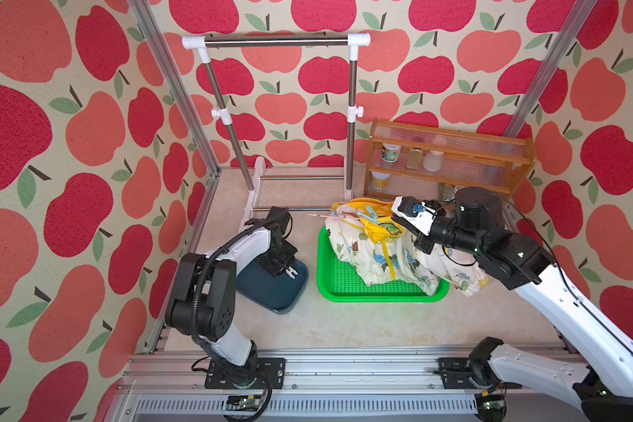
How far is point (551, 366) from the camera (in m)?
0.530
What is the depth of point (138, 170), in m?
0.788
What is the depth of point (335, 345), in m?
0.798
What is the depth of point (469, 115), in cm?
108.5
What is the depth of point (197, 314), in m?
0.435
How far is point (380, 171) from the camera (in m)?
1.019
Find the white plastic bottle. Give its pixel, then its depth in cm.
(433, 159), 100.8 cm
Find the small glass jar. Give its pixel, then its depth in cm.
(414, 153), 97.0 cm
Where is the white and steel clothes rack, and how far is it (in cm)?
(220, 112), 82.0 cm
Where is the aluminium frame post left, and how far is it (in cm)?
(191, 113), 103.8 cm
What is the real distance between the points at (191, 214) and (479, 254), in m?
0.981
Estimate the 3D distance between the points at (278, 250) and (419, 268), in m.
0.368
